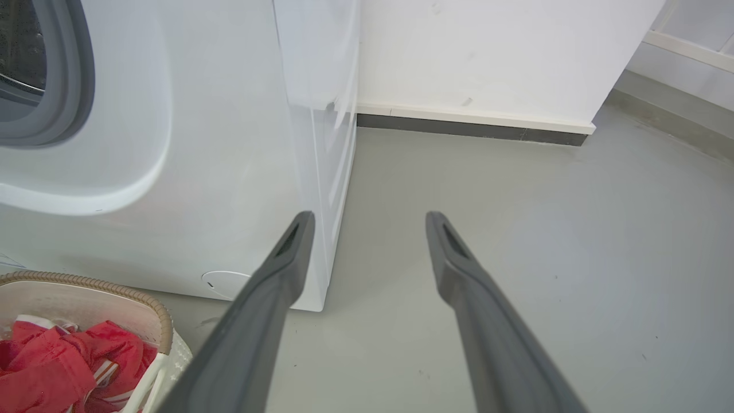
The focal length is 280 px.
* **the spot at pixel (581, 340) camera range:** 45.7 cm
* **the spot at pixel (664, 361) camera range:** 43.2 cm
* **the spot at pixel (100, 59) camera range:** 19.3 cm
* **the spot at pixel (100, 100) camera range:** 21.9 cm
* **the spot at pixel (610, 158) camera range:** 79.9 cm
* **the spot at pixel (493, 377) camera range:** 6.0 cm
